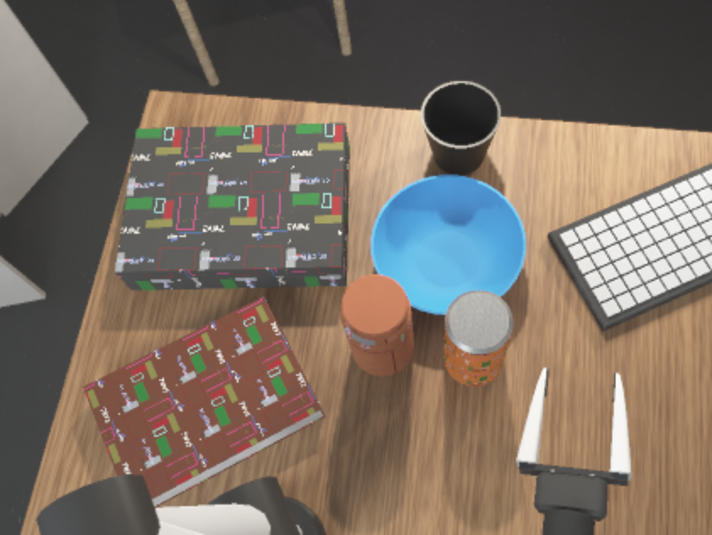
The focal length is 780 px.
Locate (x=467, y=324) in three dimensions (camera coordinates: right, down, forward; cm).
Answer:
(10.8, 5.4, 74.3)

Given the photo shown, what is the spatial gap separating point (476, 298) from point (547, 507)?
206 millimetres

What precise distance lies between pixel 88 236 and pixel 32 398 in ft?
1.406

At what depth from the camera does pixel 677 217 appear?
2.900 feet

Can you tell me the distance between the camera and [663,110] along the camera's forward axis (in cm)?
204.1

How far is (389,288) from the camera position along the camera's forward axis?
75.4cm

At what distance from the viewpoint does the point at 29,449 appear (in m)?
1.832

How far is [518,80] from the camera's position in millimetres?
2123

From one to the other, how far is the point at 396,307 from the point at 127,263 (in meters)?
0.324

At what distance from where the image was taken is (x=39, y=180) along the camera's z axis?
6.995 ft

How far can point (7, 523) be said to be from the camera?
5.799ft

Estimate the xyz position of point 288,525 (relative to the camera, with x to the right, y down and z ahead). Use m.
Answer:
(-0.057, 0.218, 0.662)

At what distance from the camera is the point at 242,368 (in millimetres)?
840

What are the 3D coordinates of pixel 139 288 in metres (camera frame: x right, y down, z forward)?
(-0.249, 0.025, 0.921)

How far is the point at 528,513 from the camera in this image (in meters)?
0.781
